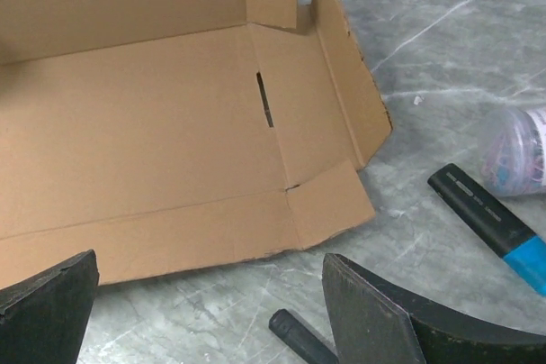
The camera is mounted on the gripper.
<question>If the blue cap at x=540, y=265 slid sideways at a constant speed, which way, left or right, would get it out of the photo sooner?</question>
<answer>Right.</answer>
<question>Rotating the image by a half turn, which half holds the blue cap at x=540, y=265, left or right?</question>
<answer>Left.</answer>
